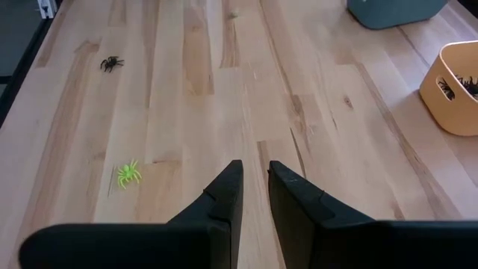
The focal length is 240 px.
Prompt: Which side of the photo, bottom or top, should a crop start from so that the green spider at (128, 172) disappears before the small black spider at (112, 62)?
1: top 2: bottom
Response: 2: bottom

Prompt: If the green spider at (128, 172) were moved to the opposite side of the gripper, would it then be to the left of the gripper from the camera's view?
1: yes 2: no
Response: 2: no

